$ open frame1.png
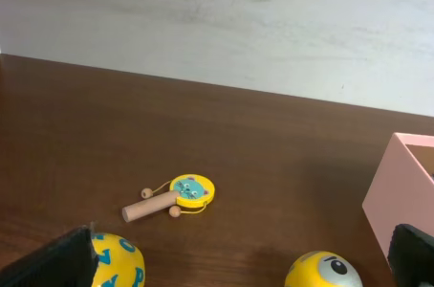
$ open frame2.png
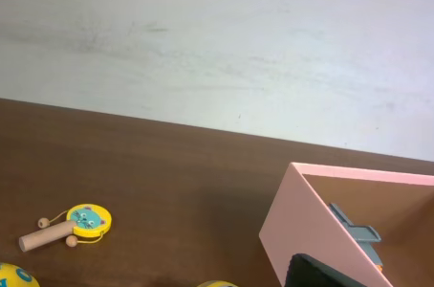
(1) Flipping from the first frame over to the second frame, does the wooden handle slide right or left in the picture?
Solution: Left
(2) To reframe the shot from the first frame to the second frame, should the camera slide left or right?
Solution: Right
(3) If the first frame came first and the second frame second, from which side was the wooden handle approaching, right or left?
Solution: Right
